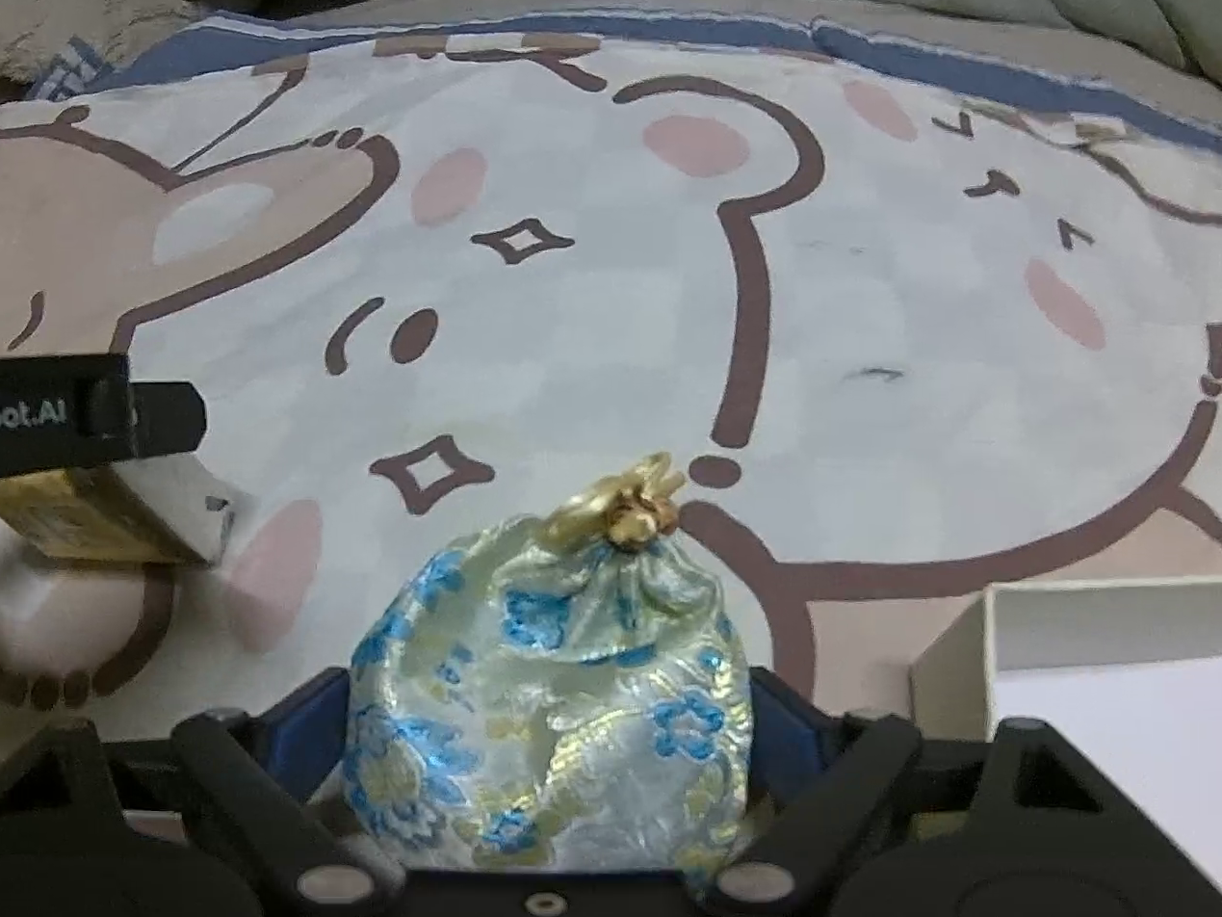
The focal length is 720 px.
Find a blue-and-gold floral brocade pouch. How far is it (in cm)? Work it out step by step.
Location: (549, 696)
Edge pixels: (355, 655), (747, 669)
Size in the image = √((747 − 355)² + (669 − 655)²) = 392 px
Physical size ≈ 6.9 cm
Distance = focal length × physical size / size in the image = 720 × 6.9 / 392 = 12.7 cm
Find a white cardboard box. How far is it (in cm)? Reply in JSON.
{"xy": [1101, 674], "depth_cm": 15.6}
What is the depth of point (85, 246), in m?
0.296
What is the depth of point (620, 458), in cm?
20.5
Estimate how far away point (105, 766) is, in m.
0.069
